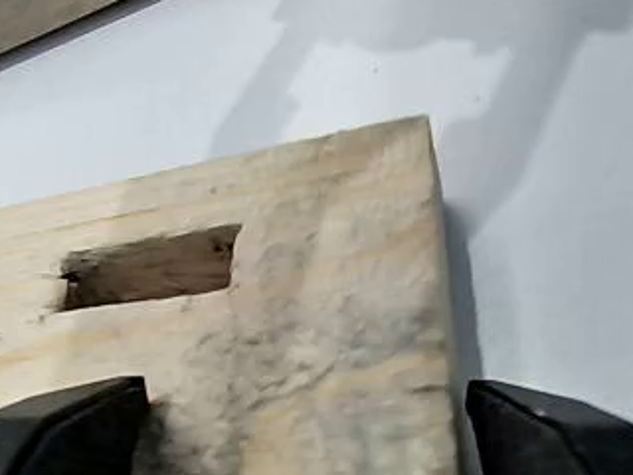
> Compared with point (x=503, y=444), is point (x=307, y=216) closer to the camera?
No
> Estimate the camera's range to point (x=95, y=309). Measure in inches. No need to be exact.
4 in from the camera.
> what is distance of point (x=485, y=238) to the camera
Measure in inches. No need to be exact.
Roughly 5 in.
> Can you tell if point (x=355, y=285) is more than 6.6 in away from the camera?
No
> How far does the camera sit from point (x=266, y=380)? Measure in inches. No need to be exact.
Approximately 4 in.
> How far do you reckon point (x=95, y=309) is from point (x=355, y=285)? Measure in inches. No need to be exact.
Best guess: 2 in.
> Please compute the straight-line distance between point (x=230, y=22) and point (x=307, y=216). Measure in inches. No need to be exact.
Best guess: 5 in.
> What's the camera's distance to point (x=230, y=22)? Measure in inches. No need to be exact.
The depth is 8 in.
